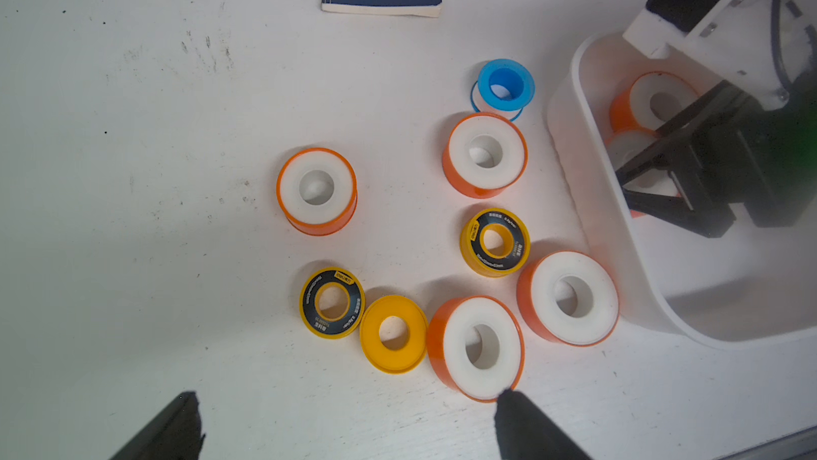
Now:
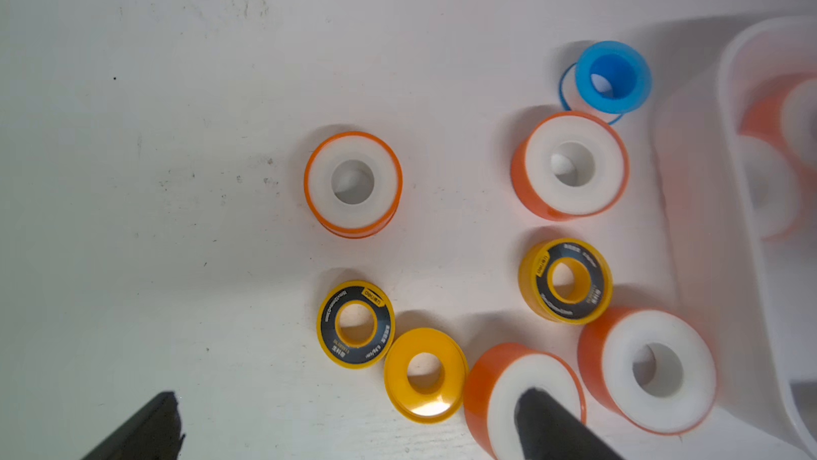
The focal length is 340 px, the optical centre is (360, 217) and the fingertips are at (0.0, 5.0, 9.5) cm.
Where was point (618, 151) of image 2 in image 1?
[517, 137]
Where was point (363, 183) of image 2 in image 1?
[326, 190]
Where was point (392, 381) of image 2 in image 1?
[368, 344]
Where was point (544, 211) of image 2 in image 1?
[471, 191]
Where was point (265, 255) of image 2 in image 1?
[250, 260]
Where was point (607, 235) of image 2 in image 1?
[521, 201]
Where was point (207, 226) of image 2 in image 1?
[197, 243]
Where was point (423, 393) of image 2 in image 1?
[394, 349]
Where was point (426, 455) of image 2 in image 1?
[405, 405]
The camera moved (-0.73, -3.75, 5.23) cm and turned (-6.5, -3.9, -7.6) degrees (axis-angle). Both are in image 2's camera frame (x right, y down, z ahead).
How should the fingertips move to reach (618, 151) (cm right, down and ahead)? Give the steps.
In image 1: (517, 137)
Lens distortion: small
Corrected for the turn = (517, 137) rotated by (6.5, 3.9, 7.6) degrees = (564, 116)
Parallax in x = 564 - 618 = -54 px
Pixels from centre = 564 - 360 = 204 px
Depth = (focal length × move right - pixels from centre × move ahead) / parallax = (340 × (-0.73) - 204 × 5.23) / (-54) = (-248.2 - 1066.92) / (-54) = -1315.12 / (-54) = 24.4 cm
Right of the camera ≈ 18.6 cm
Down from the camera ≈ -4.4 cm
Offset = (right, down, depth) - fingertips = (18.6, -4.4, 24.4) - (0.0, 5.0, 9.5) = (18.6, -9.4, 14.9) cm
Is that point where the fingertips would close? no
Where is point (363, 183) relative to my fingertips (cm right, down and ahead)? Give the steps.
In image 1: (326, 190)
Lens distortion: small
Corrected for the turn = (326, 190) rotated by (6.5, 3.9, 7.6) degrees = (355, 148)
Parallax in y = 148 - 183 = -35 px
Pixels from centre = 148 - 217 = -69 px
Depth = (focal length × move down - pixels from centre × move ahead) / parallax = (340 × (-3.75) - (-69) × 5.23) / (-35) = (-1275 - (-360.87)) / (-35) = -914.13 / (-35) = 26.1 cm
Right of the camera ≈ 0.2 cm
Down from the camera ≈ -2.4 cm
Offset = (right, down, depth) - fingertips = (0.2, -2.4, 26.1) - (0.0, 5.0, 9.5) = (0.2, -7.4, 16.6) cm
Is that point where the fingertips would close? no
